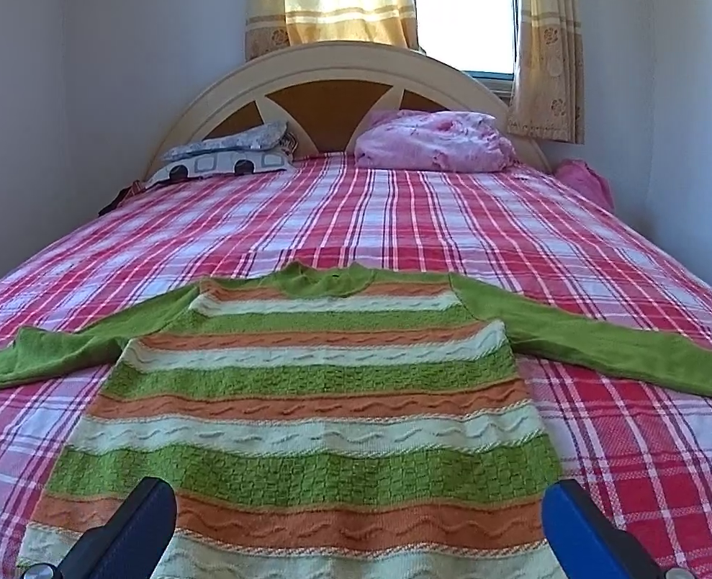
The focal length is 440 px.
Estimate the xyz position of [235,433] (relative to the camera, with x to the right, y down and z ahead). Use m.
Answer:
(-0.094, 0.109, 0.321)

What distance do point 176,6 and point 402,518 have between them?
7.685 ft

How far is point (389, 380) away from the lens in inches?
14.83

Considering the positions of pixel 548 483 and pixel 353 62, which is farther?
pixel 353 62

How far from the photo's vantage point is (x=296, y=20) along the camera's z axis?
5.671 ft

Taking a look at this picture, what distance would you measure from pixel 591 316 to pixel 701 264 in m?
1.560

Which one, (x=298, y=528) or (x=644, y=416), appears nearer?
(x=298, y=528)

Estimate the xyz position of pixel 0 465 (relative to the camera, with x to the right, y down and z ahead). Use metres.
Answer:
(-0.336, 0.149, 0.290)

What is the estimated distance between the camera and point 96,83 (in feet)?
6.169

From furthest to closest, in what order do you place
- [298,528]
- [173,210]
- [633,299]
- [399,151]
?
[399,151] → [173,210] → [633,299] → [298,528]

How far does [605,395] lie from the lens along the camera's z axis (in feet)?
1.131

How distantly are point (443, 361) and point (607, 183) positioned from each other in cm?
171.5

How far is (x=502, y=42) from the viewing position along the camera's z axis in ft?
5.925

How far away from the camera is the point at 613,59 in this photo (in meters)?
1.692

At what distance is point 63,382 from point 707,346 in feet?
2.533

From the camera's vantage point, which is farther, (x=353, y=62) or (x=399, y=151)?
(x=353, y=62)

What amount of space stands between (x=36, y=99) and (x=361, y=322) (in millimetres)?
2213

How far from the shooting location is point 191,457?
0.288 m

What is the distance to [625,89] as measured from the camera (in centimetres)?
174.7

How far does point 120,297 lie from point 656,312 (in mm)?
784

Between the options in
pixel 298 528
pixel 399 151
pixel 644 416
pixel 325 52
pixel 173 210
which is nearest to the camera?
pixel 298 528

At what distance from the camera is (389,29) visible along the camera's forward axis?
175.3 cm

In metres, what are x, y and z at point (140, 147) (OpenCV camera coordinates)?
(-1.103, -0.765, 2.022)
